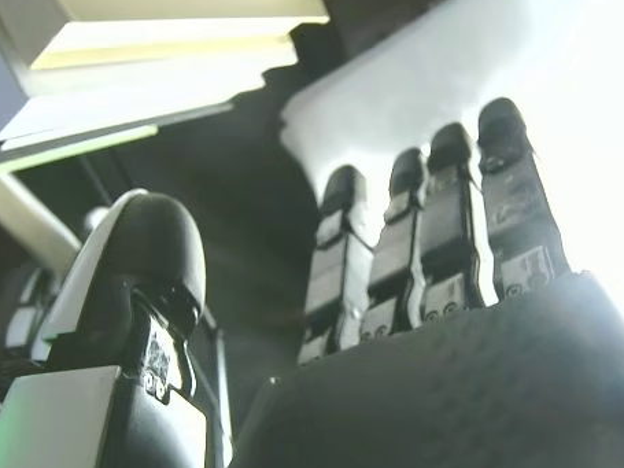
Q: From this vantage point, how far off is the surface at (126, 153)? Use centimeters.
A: 97.6 cm.
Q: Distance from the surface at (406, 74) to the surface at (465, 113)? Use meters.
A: About 0.113 m.
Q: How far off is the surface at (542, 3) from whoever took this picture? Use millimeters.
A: Around 558 mm.
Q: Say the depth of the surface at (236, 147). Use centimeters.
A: I'd estimate 107.9 cm.
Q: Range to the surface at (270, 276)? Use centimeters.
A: Around 111.0 cm.
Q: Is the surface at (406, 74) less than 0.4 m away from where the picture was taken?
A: No
